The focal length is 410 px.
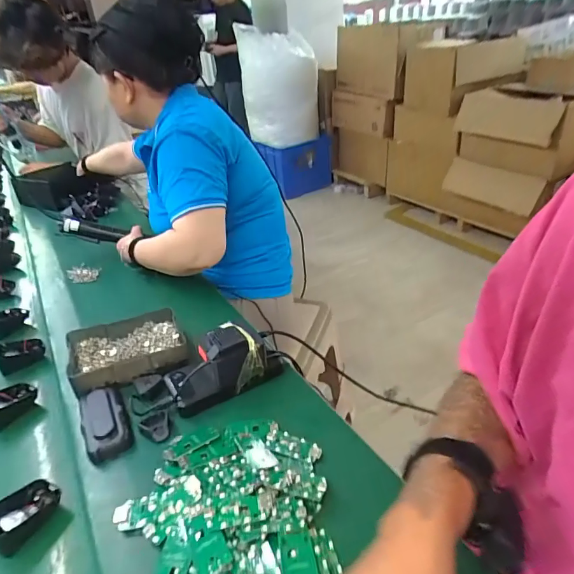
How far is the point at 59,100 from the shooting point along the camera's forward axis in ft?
4.934

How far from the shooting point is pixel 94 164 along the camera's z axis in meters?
1.242

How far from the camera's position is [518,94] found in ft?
7.009

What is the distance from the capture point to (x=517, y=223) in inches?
79.85

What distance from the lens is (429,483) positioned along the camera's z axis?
293 mm

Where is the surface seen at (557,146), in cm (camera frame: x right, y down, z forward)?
(121.5, -63.0, 183.8)

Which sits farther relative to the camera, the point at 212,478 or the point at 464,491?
the point at 212,478

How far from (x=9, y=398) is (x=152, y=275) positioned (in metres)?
0.360

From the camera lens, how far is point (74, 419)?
547 millimetres

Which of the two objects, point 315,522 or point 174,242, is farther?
point 174,242

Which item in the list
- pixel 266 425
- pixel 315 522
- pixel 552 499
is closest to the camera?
pixel 552 499

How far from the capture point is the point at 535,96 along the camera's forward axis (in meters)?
2.073

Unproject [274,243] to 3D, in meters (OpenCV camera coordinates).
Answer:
(-0.027, -0.096, 0.901)

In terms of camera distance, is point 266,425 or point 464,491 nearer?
point 464,491

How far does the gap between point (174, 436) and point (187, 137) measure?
53.0cm

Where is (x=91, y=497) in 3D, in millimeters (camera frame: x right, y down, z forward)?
(-210, 226, 439)

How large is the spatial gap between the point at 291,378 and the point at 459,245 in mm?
2040

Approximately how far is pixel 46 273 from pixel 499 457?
92.4 centimetres

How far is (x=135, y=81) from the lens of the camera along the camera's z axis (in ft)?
2.691

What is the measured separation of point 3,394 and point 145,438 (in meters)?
0.217

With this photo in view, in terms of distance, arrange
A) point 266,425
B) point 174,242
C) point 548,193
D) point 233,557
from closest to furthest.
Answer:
point 233,557, point 266,425, point 174,242, point 548,193

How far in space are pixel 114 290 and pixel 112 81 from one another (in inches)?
16.85

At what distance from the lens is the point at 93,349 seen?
0.629 m
